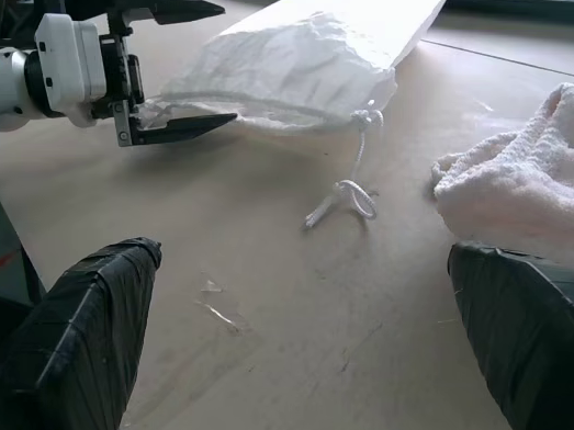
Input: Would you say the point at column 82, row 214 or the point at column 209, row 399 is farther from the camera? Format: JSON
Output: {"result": "point at column 82, row 214"}
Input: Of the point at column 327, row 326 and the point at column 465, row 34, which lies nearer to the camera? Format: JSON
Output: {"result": "point at column 327, row 326"}
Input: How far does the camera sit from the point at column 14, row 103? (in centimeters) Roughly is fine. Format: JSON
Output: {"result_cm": 28}
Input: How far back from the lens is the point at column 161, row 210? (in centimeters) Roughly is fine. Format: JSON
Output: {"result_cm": 27}
